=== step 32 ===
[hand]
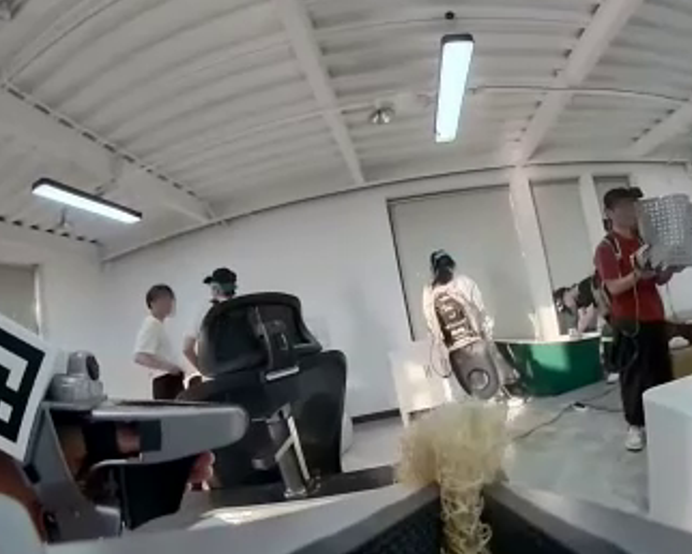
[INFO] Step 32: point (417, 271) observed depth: 3.70 m
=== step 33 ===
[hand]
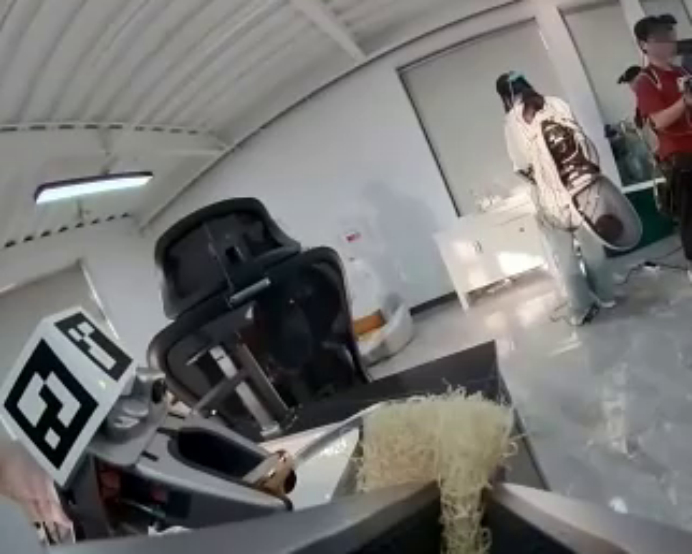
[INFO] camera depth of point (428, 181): 3.25 m
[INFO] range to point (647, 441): 0.66 m
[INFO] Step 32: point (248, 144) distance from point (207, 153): 0.39 m
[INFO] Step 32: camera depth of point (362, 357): 3.60 m
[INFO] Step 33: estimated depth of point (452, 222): 3.24 m
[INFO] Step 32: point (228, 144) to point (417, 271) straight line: 2.30 m
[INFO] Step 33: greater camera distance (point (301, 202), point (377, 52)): point (301, 202)
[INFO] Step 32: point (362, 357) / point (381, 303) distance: 0.64 m
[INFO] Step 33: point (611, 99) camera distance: 2.34 m
